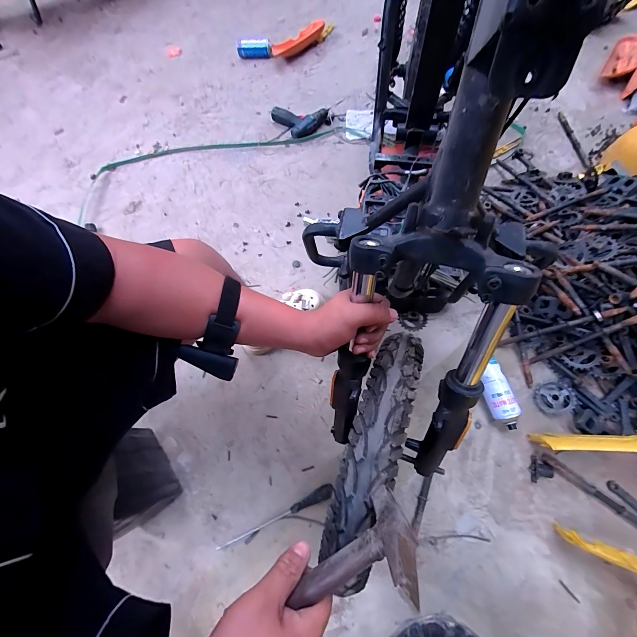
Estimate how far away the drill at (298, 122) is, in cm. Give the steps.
Edge pixels: (270, 116), (333, 117)
True size ≈ 26.3 cm
Apparent size = √((333 − 270)² + (117 − 116)²) = 63 px
Focal length ≈ 300 px
Depth = focal length × true size ÷ apparent size = 300 × 26.3 ÷ 63 = 125.2 cm
